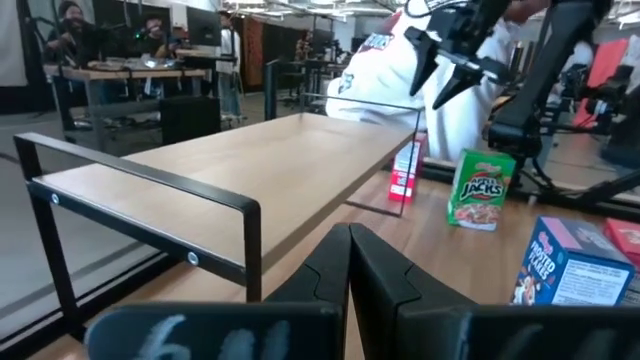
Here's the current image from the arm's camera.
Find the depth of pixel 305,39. 4342 mm.
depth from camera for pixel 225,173 271 mm.
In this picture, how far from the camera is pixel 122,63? 2993 mm.
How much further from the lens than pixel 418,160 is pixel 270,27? 3731 mm.
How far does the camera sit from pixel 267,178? 269 mm.
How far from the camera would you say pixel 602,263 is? 231 mm.
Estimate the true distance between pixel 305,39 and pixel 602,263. 4588 mm.
